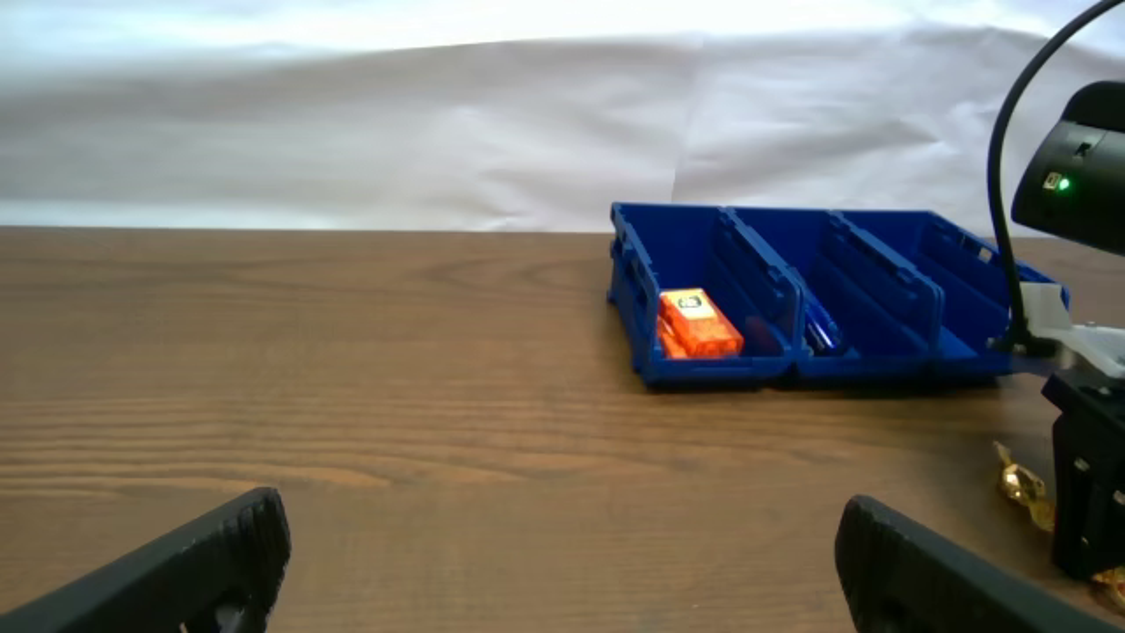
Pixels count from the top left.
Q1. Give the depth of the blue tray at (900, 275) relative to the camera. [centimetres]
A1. It's about 40.5 centimetres away.

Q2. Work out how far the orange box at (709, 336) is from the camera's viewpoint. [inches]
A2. Roughly 15.1 inches.

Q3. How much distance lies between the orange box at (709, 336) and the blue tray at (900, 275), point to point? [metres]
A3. Roughly 0.151 metres.

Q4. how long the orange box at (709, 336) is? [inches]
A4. Probably 2.4 inches.

